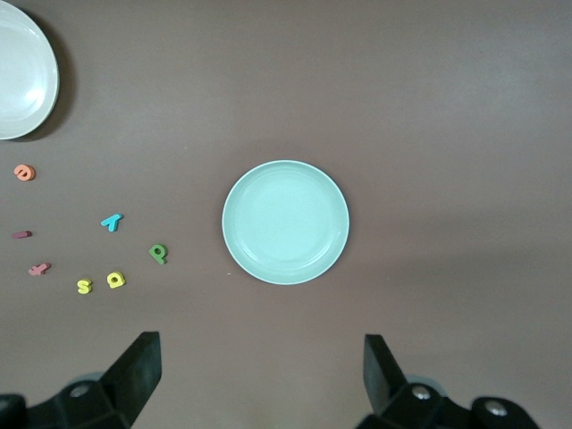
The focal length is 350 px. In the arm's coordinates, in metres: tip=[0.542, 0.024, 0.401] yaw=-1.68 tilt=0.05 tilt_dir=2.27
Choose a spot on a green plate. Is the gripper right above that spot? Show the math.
Green plate: at (286, 222)
Spot straight below the gripper: (287, 215)
Gap right in the picture ~ -0.002 m
Gap up in the picture ~ -0.011 m
Picture right, in the arm's axes = (cos(yaw), sin(yaw)) = (cos(-1.68), sin(-1.68)) = (-0.109, -0.994)
Picture up, in the arm's axes = (-sin(yaw), cos(yaw)) = (0.994, -0.109)
Move = gap right * picture right + gap up * picture up = -0.002 * (-0.109, -0.994) + (-0.011) * (0.994, -0.109) = (-0.011, 0.003) m
Target = tip + move = (0.542, 0.024) + (-0.011, 0.003) = (0.531, 0.027) m
Length of the move = sqrt((-0.011)**2 + 0.003**2) = 0.011 m
Lined up (within 0.02 m)? 0.011 < 0.02, so yes
